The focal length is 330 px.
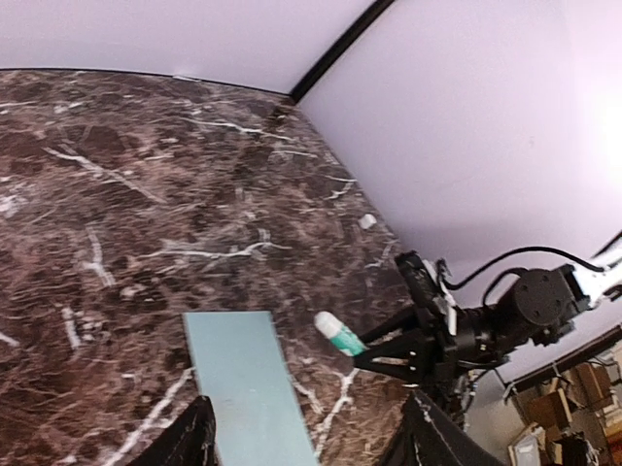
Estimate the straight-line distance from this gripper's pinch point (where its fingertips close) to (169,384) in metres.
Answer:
0.23

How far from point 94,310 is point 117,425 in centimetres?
10.6

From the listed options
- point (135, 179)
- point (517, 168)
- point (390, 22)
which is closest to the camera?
point (135, 179)

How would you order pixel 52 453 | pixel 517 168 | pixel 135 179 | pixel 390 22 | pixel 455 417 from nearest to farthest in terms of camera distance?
1. pixel 52 453
2. pixel 135 179
3. pixel 455 417
4. pixel 517 168
5. pixel 390 22

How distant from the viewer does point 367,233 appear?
68.0cm

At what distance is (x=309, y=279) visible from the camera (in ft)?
1.58

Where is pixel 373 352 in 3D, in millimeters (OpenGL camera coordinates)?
(74, -123, -328)

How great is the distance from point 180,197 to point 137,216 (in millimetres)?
71

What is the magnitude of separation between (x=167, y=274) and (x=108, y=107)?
10.72 inches

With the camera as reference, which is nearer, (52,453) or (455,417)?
(52,453)

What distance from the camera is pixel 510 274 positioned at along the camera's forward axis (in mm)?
686

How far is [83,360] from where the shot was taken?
227mm

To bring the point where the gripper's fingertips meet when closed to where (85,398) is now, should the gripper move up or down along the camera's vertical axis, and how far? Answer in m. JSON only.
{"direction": "down", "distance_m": 0.081}

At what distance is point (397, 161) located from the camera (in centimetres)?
80.1

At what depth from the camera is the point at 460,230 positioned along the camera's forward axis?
2.440ft

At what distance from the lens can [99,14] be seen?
0.36 metres

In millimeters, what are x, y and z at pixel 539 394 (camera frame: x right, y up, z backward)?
(2634, -1781, -2761)

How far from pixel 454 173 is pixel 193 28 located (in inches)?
25.26

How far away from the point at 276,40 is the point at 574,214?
781 mm

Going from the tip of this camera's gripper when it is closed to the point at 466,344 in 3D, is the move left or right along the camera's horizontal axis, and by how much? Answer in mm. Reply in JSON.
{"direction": "right", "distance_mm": 166}

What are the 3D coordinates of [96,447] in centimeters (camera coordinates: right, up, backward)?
(-16.4, -16.9, -19.3)

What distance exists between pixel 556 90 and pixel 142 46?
84.1 centimetres

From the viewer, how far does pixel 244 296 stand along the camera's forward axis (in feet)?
1.27

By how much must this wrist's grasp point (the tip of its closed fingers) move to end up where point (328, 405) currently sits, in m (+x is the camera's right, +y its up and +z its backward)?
(0.029, -0.154, -0.277)

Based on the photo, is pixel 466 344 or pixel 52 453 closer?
pixel 52 453

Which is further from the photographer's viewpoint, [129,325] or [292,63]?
[292,63]

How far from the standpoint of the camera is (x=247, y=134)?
59.8 centimetres
